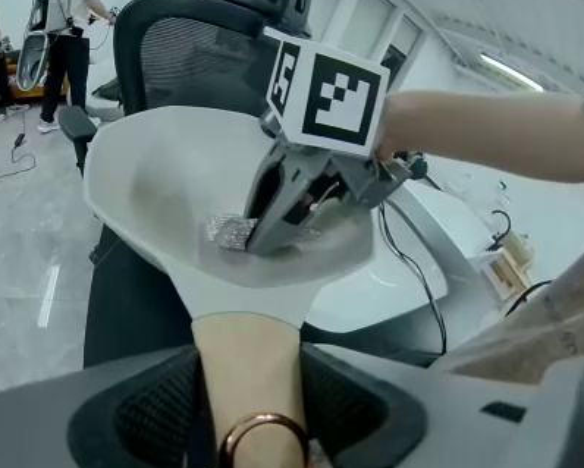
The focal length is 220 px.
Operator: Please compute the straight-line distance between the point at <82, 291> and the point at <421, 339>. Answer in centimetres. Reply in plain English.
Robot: Approximately 120.2 centimeters.
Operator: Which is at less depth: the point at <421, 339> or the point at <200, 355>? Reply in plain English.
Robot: The point at <200, 355> is in front.
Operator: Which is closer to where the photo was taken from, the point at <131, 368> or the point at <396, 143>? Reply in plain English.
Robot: The point at <131, 368> is the nearer one.
